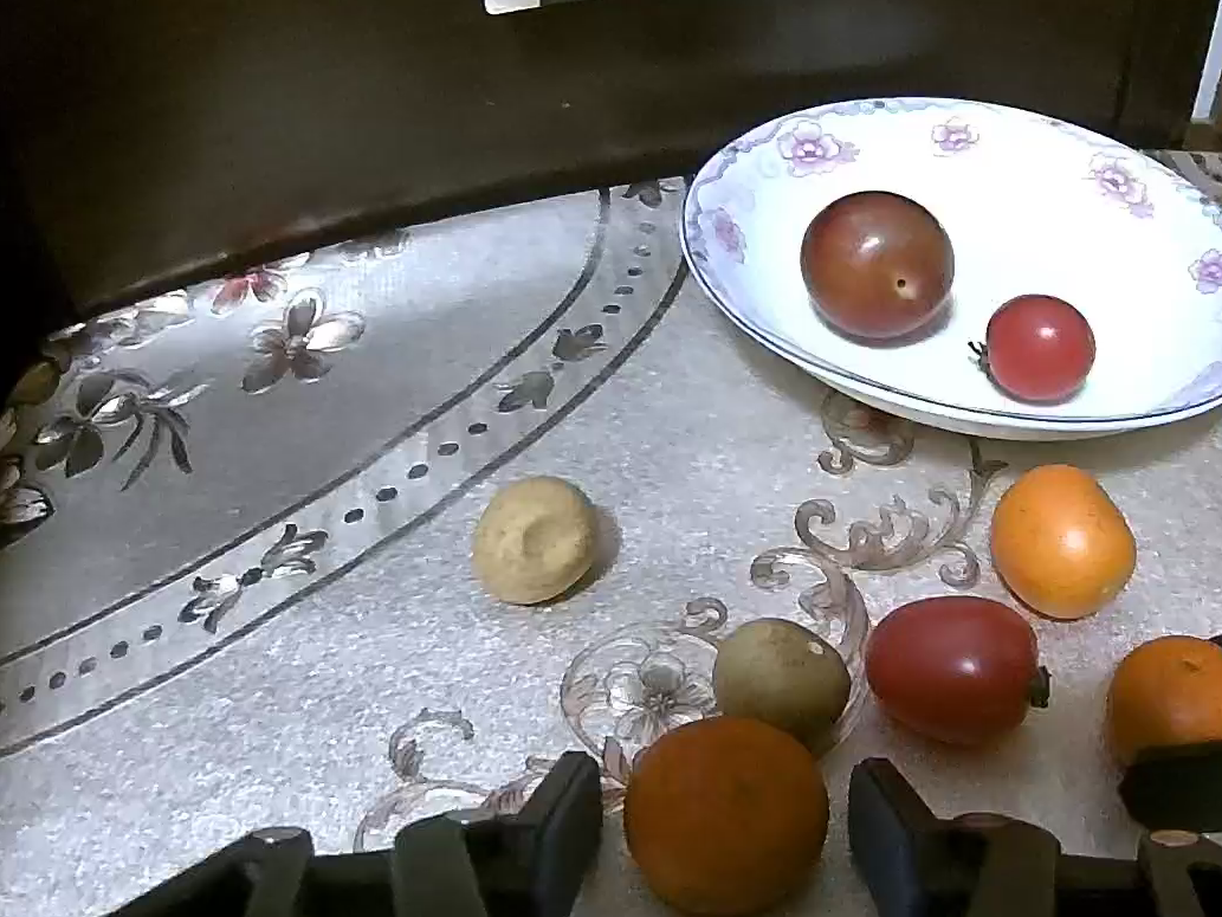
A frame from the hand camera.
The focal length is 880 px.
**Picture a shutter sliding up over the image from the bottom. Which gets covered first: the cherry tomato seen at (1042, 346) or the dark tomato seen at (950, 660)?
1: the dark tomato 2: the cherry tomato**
1

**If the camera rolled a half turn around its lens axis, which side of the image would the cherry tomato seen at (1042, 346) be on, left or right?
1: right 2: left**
2

